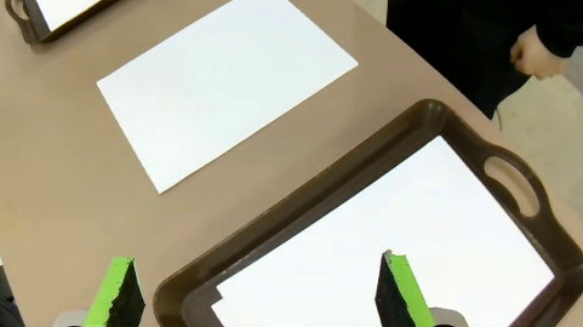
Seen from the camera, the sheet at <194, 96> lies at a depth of 558 mm.
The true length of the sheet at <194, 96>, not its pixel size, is 292 mm.
